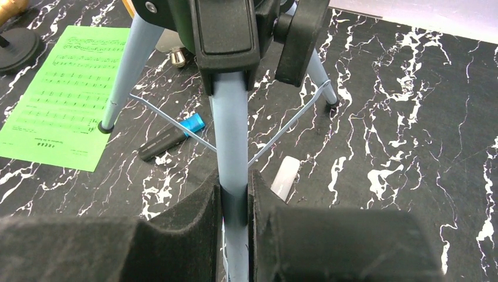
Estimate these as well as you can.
- measured fingertip distance to the green music sheet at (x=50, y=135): 42.5 cm
- the blue-capped marker at (x=173, y=135) left-right offset from the gripper axis: 10.2 cm to the left
